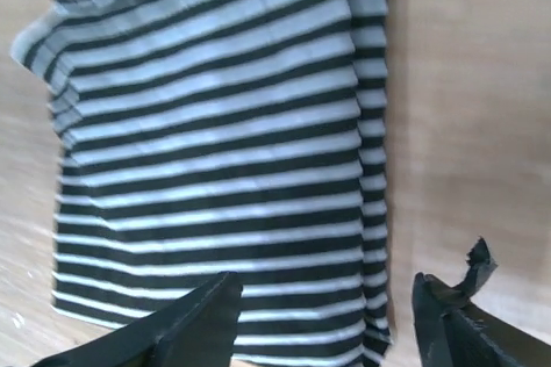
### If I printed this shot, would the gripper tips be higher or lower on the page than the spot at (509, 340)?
Higher.

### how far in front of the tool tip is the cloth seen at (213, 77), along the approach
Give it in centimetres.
6.6cm.

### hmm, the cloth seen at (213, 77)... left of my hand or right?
Left.

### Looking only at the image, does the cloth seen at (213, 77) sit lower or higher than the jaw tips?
Higher.

